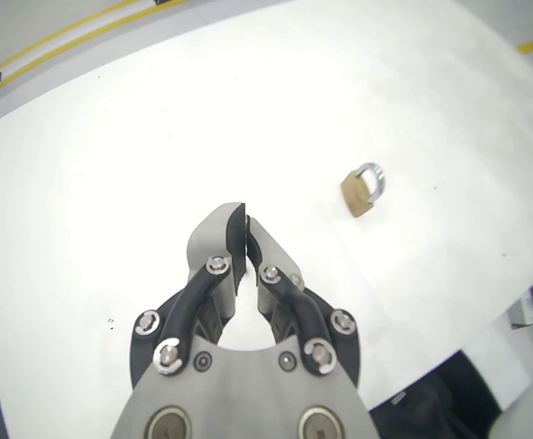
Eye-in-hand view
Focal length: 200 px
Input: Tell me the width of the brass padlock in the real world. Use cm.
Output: ~4.0 cm
